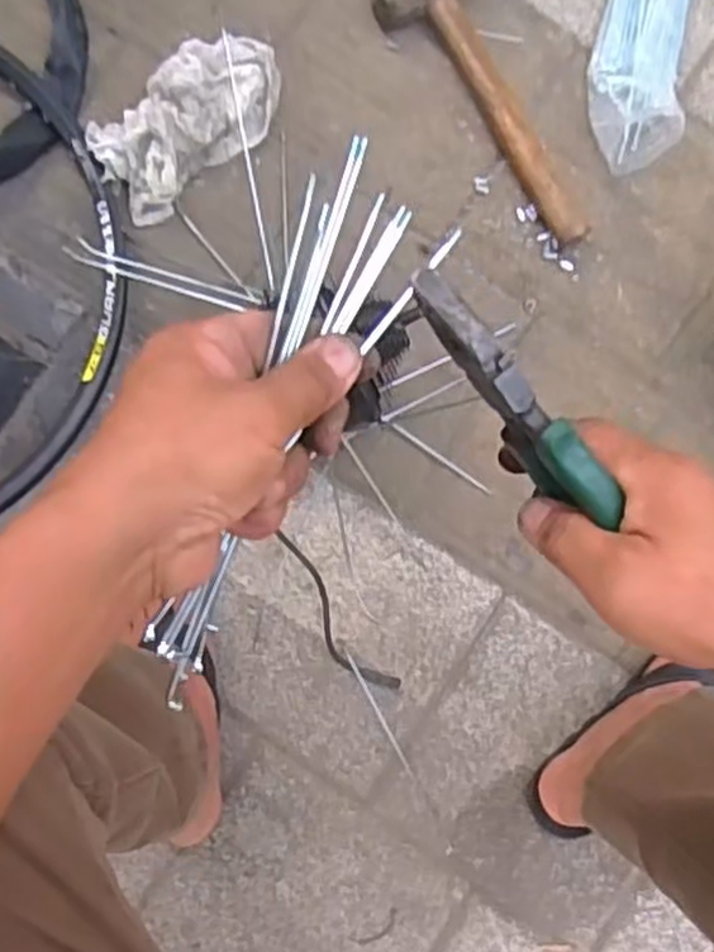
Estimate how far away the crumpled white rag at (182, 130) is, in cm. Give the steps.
Endpoints: (109, 177), (272, 47)
Real size ≈ 20.3 cm
Size in pixels = √((272 - 109)² + (177 - 47)²) = 208 px
Focal length ≈ 870 px
Distance from the camera = focal length × real size / size in pixels = 870 × 20.3 / 208 = 84.9 cm
